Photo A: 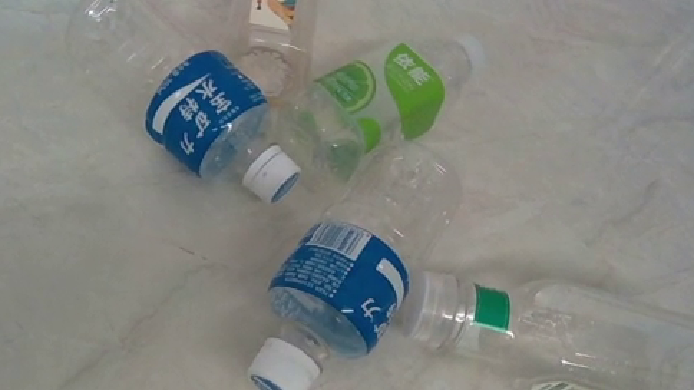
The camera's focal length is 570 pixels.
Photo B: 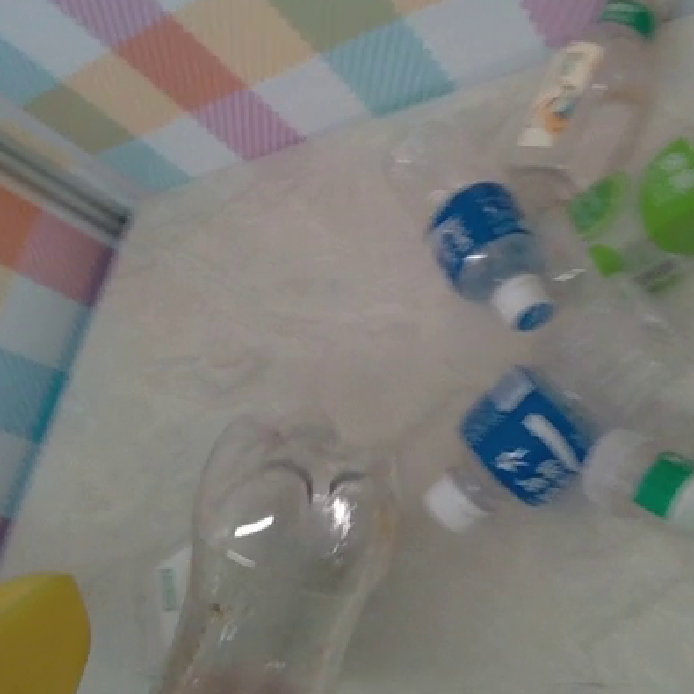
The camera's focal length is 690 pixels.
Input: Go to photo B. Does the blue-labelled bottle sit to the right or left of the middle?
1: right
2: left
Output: 1
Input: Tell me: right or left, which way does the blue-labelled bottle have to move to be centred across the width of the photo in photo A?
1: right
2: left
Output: 1
